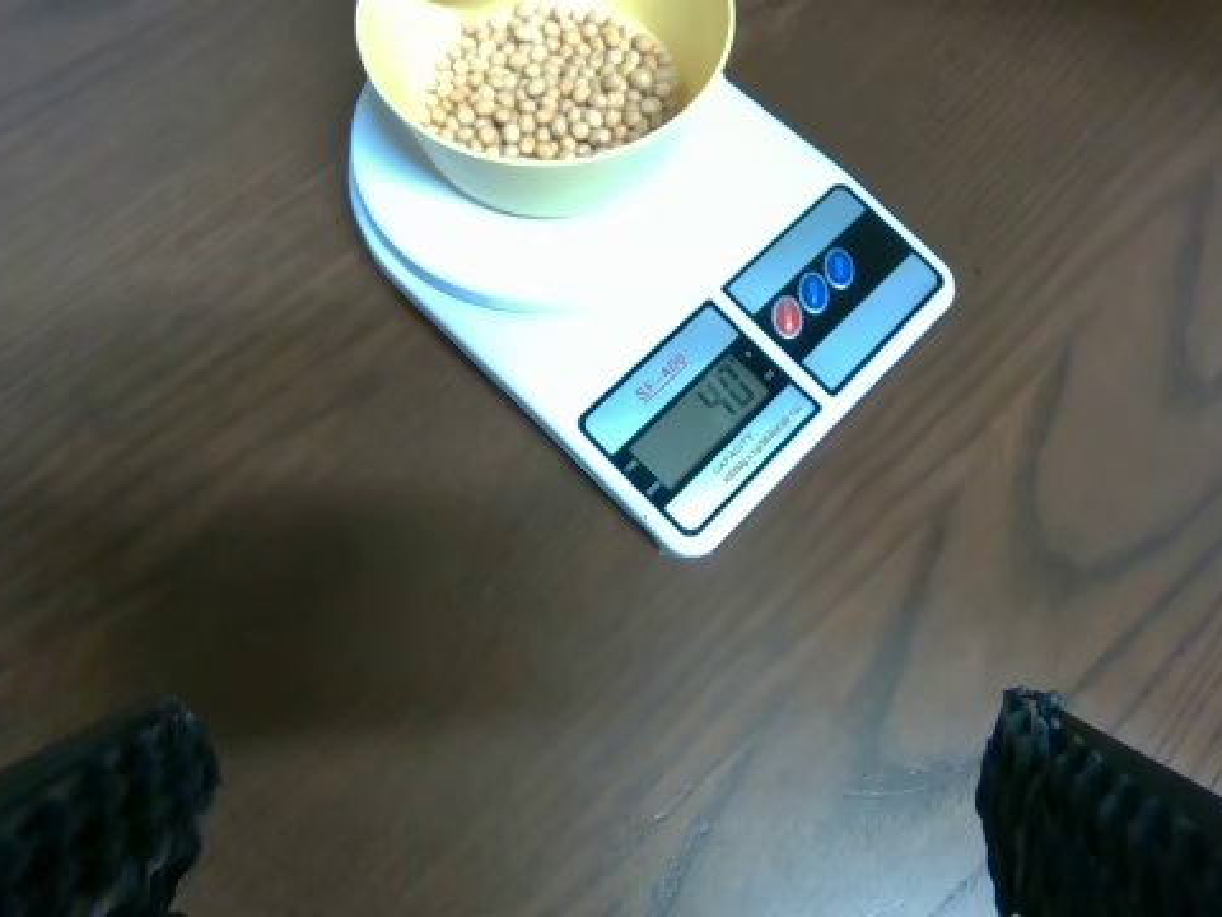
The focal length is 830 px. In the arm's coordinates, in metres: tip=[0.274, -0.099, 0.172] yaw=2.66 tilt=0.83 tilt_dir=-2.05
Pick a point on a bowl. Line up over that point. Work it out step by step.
Bowl: pixel (566, 179)
Spot straight below the gripper: (601, 772)
Error right in the picture ≈ -0.013 m
Error up in the picture ≈ 0.167 m
Picture right, in the arm's axes = (cos(yaw), sin(yaw)) = (cos(2.66), sin(2.66)) = (-0.886, 0.463)
Picture up, in the arm's axes = (-sin(yaw), cos(yaw)) = (-0.463, -0.886)
Move = error right × picture right + error up × picture up = -0.013 × (-0.886, 0.463) + 0.167 × (-0.463, -0.886) = (-0.066, -0.154) m
New position = tip + move = (0.274, -0.099) + (-0.066, -0.154) = (0.208, -0.253) m
Length of the move = √((-0.066)² + (-0.154)²) = 0.168 m
Lined up to begin with (within 0.02 m)? 0.168 ≥ 0.02, so no
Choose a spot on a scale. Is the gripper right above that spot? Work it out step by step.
Scale: pixel (691, 319)
Spot straight below the gripper: (601, 772)
Error right in the picture ≈ 0.030 m
Error up in the picture ≈ 0.149 m
Picture right, in the arm's axes = (cos(yaw), sin(yaw)) = (cos(2.66), sin(2.66)) = (-0.886, 0.463)
Picture up, in the arm's axes = (-sin(yaw), cos(yaw)) = (-0.463, -0.886)
Move = error right × picture right + error up × picture up = 0.030 × (-0.886, 0.463) + 0.149 × (-0.463, -0.886) = (-0.096, -0.118) m
New position = tip + move = (0.274, -0.099) + (-0.096, -0.118) = (0.178, -0.217) m
Length of the move = √((-0.096)² + (-0.118)²) = 0.152 m
Lined up (within 0.02 m)? 0.152 ≥ 0.02, so no
